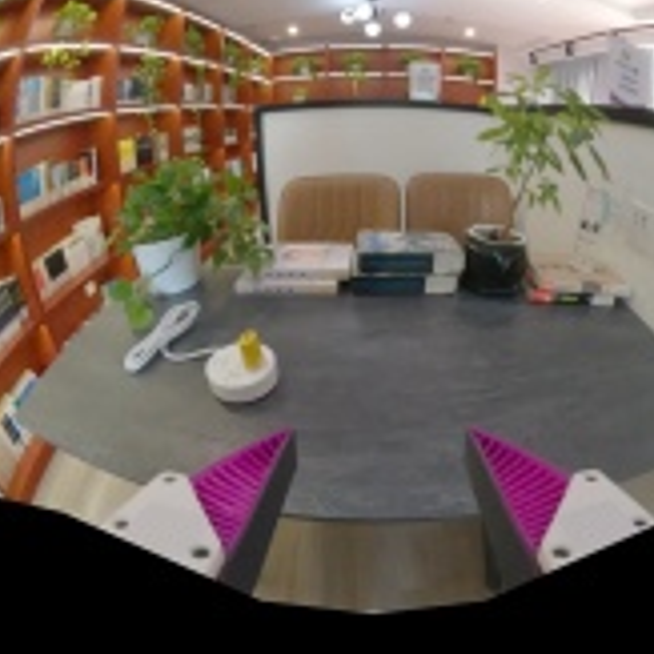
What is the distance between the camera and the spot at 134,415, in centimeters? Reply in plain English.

In this image, the depth of the spot at 134,415 is roughly 42.9 cm.

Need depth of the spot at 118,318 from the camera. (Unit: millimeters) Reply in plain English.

The spot at 118,318 has a depth from the camera of 662 mm.

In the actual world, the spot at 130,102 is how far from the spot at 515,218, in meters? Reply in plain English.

Measured point to point, the spot at 130,102 and the spot at 515,218 are 2.395 m apart.

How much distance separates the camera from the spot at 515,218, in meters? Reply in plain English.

The distance from the camera to the spot at 515,218 is 1.226 m.

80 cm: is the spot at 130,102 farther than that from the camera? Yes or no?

yes

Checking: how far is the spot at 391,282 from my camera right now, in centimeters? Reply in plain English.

Looking through the camera, the spot at 391,282 is about 66.3 cm away.

